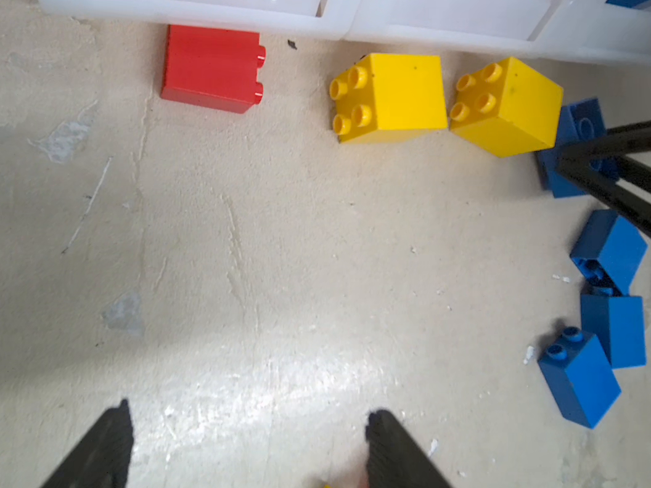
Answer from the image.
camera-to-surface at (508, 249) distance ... 256 millimetres
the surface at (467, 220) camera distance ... 242 millimetres
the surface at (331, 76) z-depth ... 202 millimetres
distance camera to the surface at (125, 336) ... 158 millimetres
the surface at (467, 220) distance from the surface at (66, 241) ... 200 millimetres
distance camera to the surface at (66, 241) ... 146 millimetres
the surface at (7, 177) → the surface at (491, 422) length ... 257 millimetres
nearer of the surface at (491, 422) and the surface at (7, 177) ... The surface at (7, 177)
